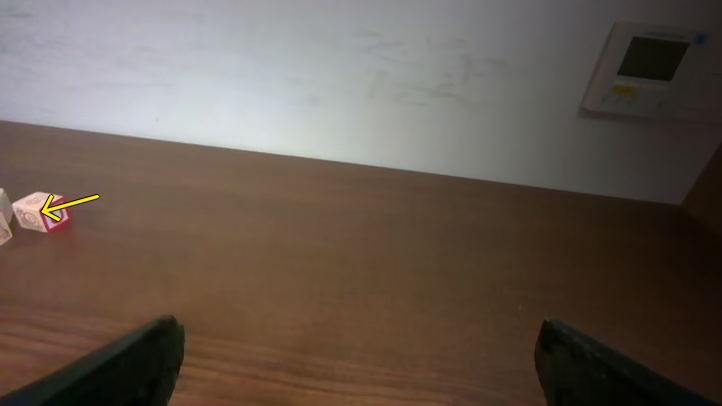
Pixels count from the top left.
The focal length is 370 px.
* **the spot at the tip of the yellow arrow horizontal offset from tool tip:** Left: 0.324 meters.
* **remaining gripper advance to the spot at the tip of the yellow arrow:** 0.259 meters.
